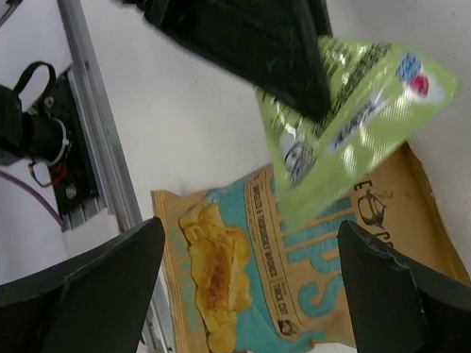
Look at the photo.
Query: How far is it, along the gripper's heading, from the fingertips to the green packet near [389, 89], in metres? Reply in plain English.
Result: Along where the gripper points, the separation between its tips and the green packet near [389, 89] is 0.040 m.
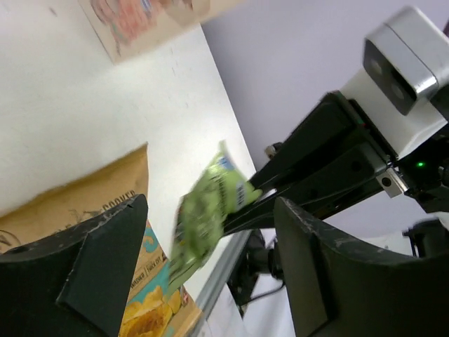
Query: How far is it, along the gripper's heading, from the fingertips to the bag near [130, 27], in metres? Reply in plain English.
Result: Along where the gripper points, the separation between its tips and the bag near [130, 27] is 0.310 m.
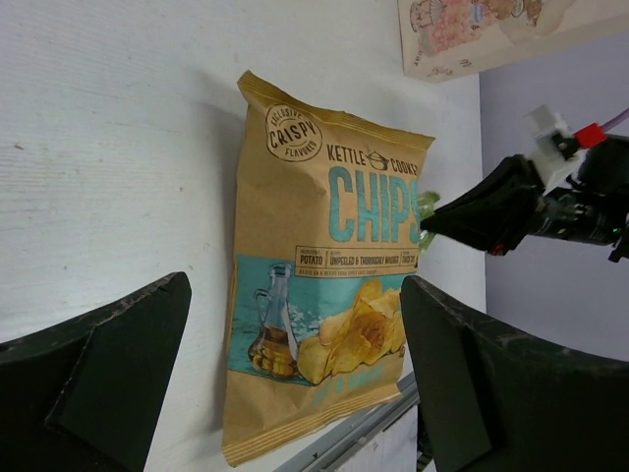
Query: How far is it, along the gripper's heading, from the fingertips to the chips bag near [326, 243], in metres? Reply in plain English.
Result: Along where the gripper points, the separation between its tips and the chips bag near [326, 243] is 0.087 m.
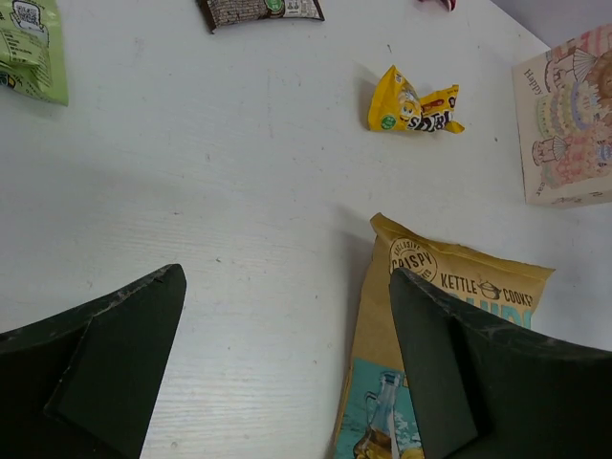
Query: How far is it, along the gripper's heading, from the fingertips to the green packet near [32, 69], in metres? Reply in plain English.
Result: Along where the gripper points, the separation between its tips and the green packet near [32, 69] is 0.140 m.
